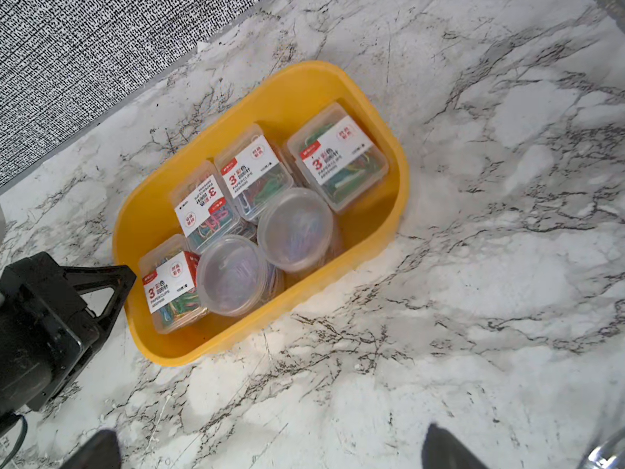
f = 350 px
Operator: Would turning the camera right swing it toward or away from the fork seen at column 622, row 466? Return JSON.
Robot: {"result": "toward"}
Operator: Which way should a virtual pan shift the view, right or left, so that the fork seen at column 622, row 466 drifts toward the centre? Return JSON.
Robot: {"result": "right"}
